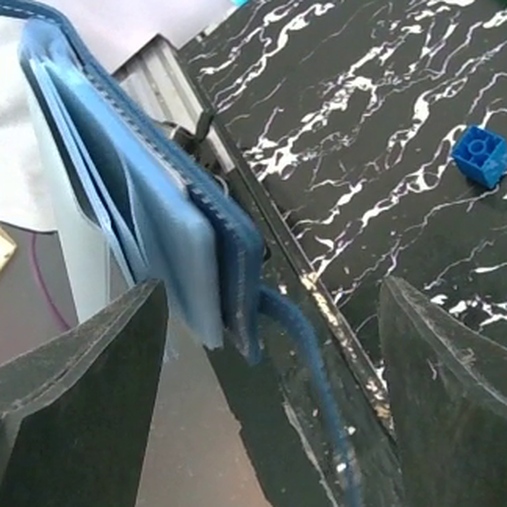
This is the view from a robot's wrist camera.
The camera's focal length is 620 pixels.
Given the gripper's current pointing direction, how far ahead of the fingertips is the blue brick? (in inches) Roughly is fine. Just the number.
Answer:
11
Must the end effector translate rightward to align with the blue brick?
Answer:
yep
